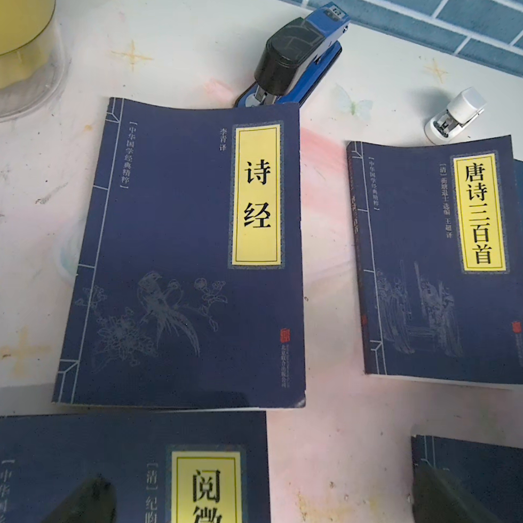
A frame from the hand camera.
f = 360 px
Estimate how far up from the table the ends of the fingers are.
0.109 m
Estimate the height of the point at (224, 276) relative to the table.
0.017 m
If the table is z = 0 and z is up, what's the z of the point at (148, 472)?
0.034 m
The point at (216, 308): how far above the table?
0.015 m
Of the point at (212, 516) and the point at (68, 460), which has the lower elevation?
The point at (68, 460)
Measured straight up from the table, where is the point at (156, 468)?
0.036 m
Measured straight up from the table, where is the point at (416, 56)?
0.000 m
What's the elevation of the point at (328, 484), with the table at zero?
0.000 m
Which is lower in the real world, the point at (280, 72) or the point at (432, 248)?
The point at (432, 248)
